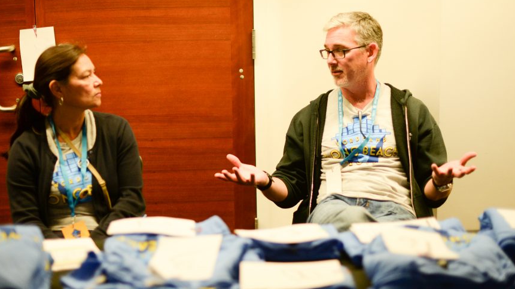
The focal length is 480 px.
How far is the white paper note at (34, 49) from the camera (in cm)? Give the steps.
Edges: (32, 28), (32, 81)
Physical size ≈ 29.8 cm
Size in pixels = 81 − 28 = 53 px
Distance from the camera = focal length × physical size / size in pixels = 480 × 29.8 / 53 = 269.9 cm
